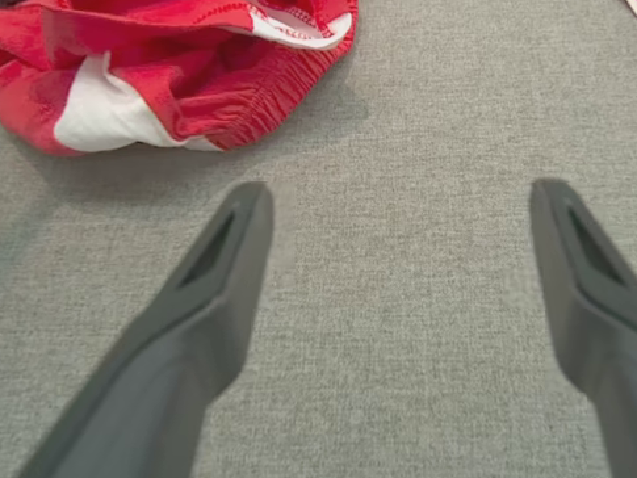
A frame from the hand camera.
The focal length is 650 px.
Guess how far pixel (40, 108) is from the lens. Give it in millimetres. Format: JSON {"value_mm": 258}
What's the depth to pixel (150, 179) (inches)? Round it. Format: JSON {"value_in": 10}
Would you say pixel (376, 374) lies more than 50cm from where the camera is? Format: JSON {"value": false}
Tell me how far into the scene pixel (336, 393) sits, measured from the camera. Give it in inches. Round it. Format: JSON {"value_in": 8}
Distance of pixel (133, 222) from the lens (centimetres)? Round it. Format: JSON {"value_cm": 25}
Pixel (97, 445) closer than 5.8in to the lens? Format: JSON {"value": true}
